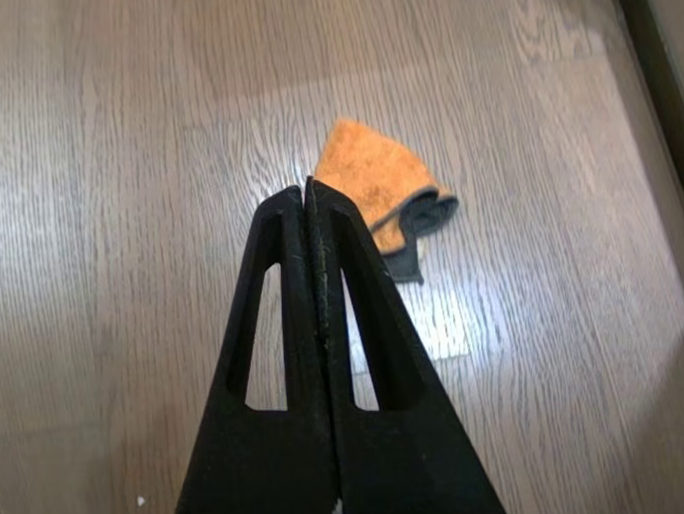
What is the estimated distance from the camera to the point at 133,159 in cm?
68.6

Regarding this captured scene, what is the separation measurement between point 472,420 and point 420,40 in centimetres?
41.8

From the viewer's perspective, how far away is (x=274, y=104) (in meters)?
0.710

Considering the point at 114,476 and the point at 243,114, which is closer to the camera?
the point at 114,476

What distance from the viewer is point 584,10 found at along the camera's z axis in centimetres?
77.3

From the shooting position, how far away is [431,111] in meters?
0.723

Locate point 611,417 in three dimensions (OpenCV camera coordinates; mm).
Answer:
(256, 153, 667)

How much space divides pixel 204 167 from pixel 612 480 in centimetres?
51.4

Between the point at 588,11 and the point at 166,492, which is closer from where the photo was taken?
the point at 166,492

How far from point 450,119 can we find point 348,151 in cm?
12.8

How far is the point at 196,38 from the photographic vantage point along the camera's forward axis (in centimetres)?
72.2

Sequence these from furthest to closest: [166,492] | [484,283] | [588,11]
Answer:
[588,11] > [484,283] > [166,492]

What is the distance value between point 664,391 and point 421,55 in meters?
0.427

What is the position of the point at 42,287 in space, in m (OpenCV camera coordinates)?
(-0.323, 0.032, 0.651)

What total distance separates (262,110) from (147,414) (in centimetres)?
34.9

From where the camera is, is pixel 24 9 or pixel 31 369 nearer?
pixel 31 369

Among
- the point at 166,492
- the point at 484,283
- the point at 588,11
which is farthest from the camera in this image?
the point at 588,11

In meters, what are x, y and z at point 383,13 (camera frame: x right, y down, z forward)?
(0.045, -0.285, 0.747)

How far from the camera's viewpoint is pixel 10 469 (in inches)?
24.27

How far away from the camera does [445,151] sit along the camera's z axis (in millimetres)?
714

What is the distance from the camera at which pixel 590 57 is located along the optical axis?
0.761m

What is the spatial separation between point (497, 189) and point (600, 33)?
23.2cm

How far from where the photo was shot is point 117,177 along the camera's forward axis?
680 mm
